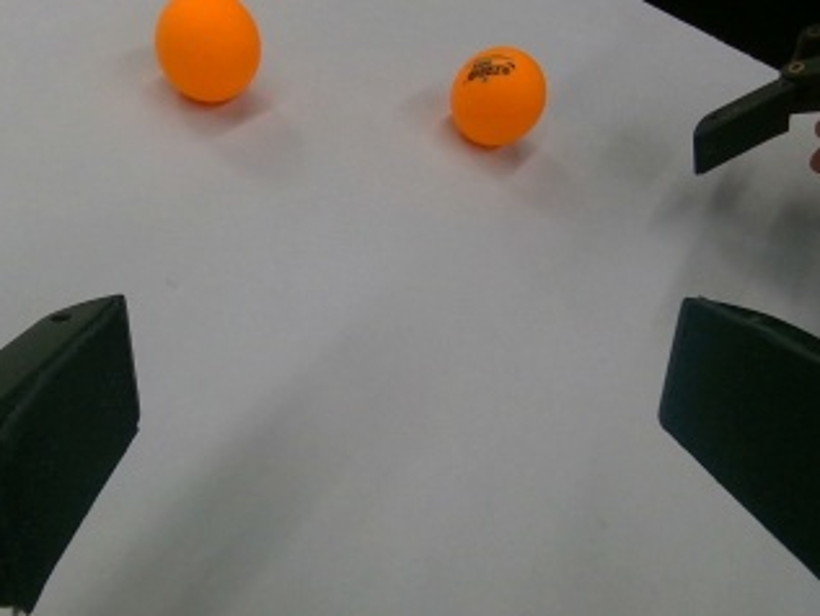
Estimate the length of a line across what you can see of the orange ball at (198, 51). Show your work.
Physical span ~ 3.8 cm
Opposite edges: (156, 51), (259, 51)
Apparent span = 259 - 156 = 103 px
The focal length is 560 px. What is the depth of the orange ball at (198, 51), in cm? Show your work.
Distance = focal length * physical span / apparent span = 560 * 3.8 / 103 = 20.7 cm
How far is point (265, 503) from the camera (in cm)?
14.6
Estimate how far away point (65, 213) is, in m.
0.18
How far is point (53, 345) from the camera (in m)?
0.07
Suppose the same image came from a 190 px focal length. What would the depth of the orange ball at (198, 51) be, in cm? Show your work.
Distance = focal length * physical span / apparent span = 190 * 3.8 / 103 = 7.0 cm
